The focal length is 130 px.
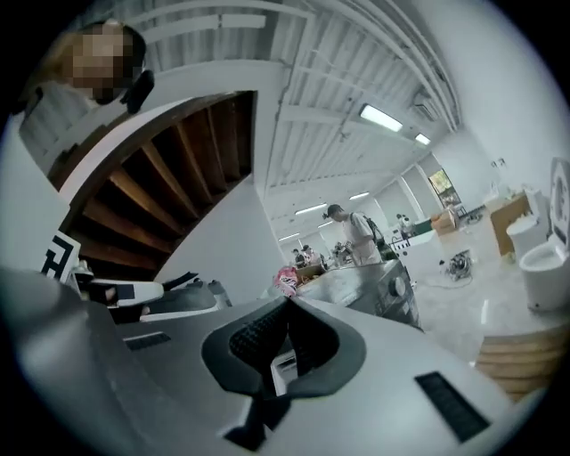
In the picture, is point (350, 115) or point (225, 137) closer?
point (225, 137)

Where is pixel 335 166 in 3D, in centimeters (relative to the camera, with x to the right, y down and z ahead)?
(116.4, -149.8, 300.6)

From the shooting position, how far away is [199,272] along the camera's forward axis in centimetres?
156.4

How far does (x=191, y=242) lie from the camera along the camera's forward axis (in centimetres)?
159.8

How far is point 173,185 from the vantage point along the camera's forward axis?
39.69 inches

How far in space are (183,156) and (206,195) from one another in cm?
67.2

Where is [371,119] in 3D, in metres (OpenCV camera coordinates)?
(1.203, -1.541, 1.428)

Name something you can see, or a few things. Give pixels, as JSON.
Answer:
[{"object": "drawer", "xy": [283, 369]}]

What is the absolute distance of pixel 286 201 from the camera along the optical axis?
381.5cm

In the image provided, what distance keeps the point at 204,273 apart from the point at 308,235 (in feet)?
13.88

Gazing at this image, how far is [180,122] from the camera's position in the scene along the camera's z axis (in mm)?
709

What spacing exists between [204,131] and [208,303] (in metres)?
1.35

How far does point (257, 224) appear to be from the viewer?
2.02 m

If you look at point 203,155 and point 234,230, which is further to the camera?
point 234,230

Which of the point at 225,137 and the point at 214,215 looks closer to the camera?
the point at 225,137

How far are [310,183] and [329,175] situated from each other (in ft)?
1.97

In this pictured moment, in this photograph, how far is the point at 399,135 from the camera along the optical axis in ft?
7.26

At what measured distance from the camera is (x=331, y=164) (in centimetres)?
289.8
